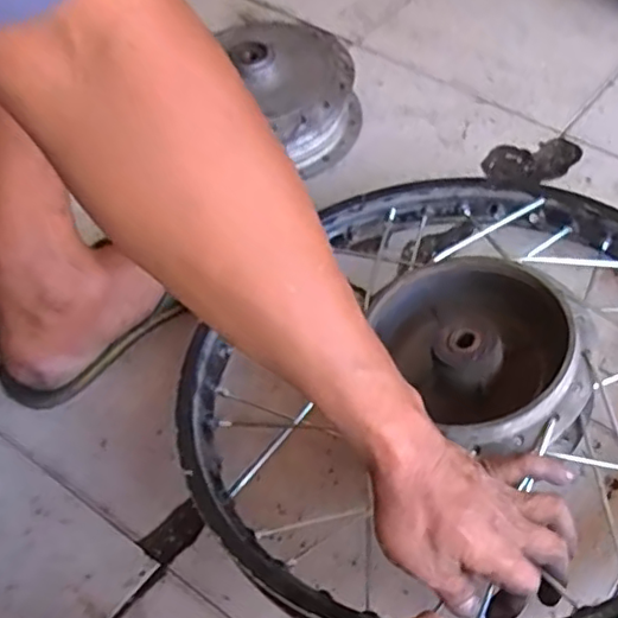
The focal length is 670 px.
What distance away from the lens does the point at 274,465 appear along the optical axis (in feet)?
1.83

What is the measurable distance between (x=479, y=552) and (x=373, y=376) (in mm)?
118

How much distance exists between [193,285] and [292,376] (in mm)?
68

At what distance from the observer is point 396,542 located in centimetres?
36.9

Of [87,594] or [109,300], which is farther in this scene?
[109,300]

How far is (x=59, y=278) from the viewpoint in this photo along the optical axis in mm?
590

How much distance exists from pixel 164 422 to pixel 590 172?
49.7 centimetres

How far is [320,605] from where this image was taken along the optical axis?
41.0 centimetres

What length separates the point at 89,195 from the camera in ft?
1.11

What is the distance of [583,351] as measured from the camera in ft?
1.55

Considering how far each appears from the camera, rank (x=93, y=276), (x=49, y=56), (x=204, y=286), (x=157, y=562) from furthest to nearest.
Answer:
(x=93, y=276) > (x=157, y=562) > (x=204, y=286) > (x=49, y=56)

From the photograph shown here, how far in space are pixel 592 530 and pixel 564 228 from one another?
0.30 meters

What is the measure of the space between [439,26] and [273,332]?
2.246 ft

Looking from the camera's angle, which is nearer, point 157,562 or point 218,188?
point 218,188

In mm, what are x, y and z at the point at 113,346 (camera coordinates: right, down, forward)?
(-163, 41, 648)

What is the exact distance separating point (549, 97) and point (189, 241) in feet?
1.99

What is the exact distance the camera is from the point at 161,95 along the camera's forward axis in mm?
311

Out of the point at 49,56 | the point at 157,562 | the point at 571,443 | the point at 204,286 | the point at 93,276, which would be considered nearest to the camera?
the point at 49,56

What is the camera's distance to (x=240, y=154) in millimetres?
324

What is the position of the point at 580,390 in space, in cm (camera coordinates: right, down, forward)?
(19.5, 5.7, 45.6)

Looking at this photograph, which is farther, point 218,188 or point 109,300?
point 109,300

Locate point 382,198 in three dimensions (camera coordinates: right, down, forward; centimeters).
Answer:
(7.4, -9.8, 66.3)

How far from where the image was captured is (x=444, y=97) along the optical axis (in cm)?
82.7
